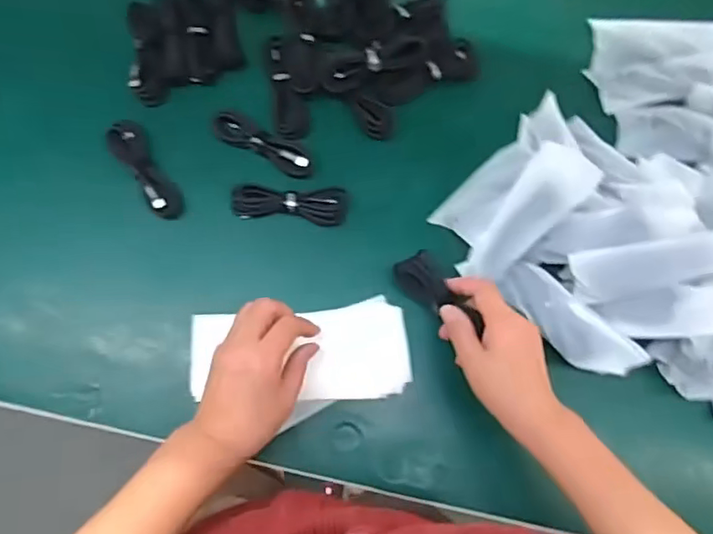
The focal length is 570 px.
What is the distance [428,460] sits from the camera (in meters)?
0.527

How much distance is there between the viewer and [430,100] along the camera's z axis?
59.8 centimetres

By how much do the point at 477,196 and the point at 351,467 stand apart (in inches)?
11.01

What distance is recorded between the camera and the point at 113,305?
1.734 feet

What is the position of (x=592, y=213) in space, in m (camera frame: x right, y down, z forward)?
(0.216, -0.049, 0.537)

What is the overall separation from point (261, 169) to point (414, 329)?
0.744ft

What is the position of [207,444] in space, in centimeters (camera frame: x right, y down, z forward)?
(-10.7, 12.7, 40.8)

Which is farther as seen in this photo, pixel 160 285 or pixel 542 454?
pixel 160 285

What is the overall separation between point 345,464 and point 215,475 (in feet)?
0.485

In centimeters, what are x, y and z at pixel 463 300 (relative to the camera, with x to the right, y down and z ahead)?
(9.2, 2.9, 50.4)

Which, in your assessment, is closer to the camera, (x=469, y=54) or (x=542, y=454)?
(x=542, y=454)

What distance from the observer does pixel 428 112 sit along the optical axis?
0.598 meters

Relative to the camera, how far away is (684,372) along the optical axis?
0.533m

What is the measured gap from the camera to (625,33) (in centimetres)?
62.5

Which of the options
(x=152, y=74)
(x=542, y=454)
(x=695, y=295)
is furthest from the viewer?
(x=152, y=74)

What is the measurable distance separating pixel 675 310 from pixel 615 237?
0.077m

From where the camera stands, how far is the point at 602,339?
0.516 m

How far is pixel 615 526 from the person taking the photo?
40.0 cm

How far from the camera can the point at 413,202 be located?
23.16 inches

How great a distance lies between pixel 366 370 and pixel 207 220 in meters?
0.214

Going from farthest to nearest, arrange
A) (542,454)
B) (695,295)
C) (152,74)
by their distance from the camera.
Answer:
(152,74) > (695,295) > (542,454)

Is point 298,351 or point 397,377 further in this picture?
point 397,377

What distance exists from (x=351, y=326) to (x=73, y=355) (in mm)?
262
